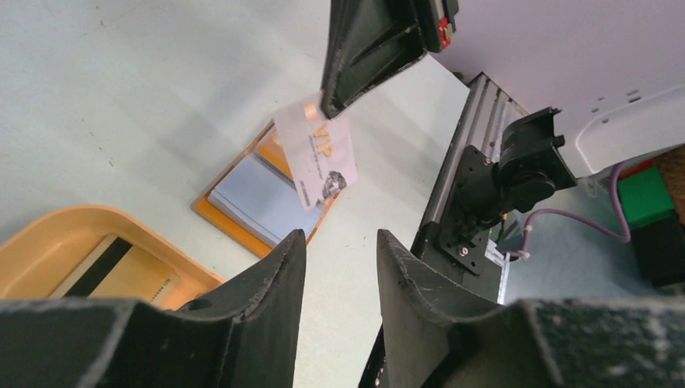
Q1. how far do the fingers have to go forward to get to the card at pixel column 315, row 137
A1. approximately 11 cm

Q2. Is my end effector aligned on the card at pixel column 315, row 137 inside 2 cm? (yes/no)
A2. no

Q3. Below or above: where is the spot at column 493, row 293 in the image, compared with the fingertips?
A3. below

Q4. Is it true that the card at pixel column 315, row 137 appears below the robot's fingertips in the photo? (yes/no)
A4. no

